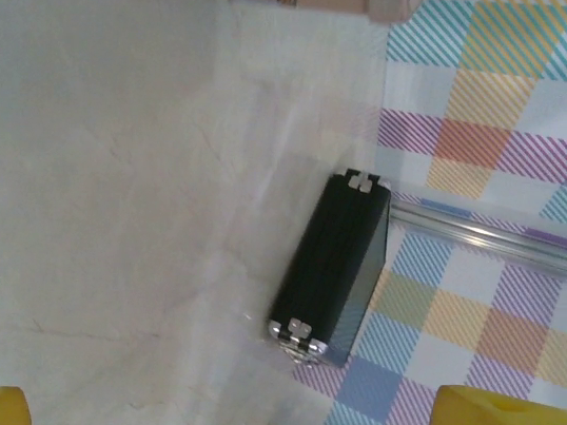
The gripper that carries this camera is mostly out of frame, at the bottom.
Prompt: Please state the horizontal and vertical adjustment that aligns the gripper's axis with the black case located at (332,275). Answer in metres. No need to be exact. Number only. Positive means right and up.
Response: [+0.11, -0.14]

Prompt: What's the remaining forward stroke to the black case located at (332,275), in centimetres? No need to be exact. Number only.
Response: 30

